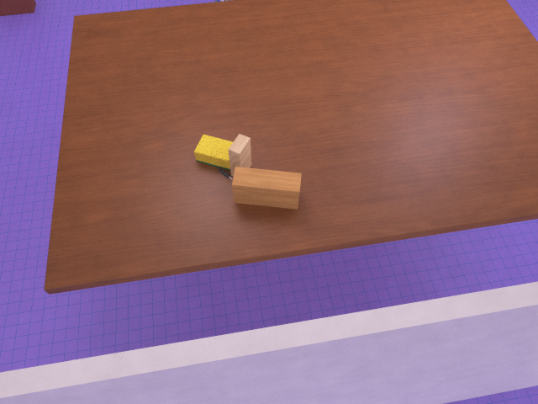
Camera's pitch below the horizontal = 58 deg
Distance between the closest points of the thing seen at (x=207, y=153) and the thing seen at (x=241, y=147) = 1.0 centimetres
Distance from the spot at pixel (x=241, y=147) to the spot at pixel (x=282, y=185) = 12.7 centimetres
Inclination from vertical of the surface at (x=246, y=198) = 0 deg
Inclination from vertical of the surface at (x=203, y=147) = 90 deg
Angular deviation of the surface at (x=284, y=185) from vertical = 89 deg
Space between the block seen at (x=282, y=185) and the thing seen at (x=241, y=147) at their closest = 1.6 centimetres
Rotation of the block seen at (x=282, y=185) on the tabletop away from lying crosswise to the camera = 7 deg
